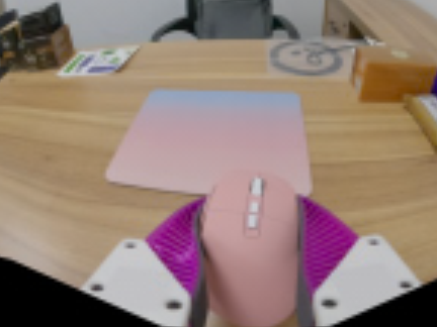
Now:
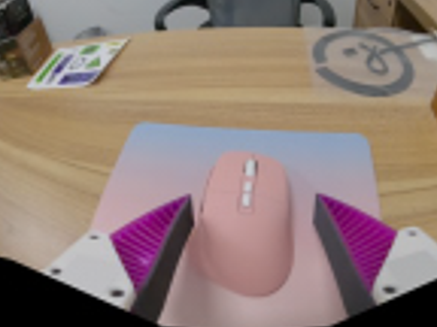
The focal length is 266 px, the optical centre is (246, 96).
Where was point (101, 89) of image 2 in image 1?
[123, 75]
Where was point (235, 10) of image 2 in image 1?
[218, 33]
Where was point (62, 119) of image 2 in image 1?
[94, 92]
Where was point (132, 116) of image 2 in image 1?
[148, 88]
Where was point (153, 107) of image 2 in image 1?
[163, 83]
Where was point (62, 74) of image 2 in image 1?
[88, 66]
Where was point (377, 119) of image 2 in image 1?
[308, 87]
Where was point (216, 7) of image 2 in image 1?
[203, 32]
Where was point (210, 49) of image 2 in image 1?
[201, 52]
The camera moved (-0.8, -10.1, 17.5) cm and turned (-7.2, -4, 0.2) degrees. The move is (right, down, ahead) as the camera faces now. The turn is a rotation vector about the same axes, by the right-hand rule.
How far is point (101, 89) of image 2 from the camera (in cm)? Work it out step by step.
Match in image 1: (123, 75)
Lens distortion: too large to triangulate
Depth ≈ 36.1 cm
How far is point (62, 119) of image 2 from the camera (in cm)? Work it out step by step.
Match in image 1: (94, 92)
Lens distortion: too large to triangulate
Depth ≈ 31.7 cm
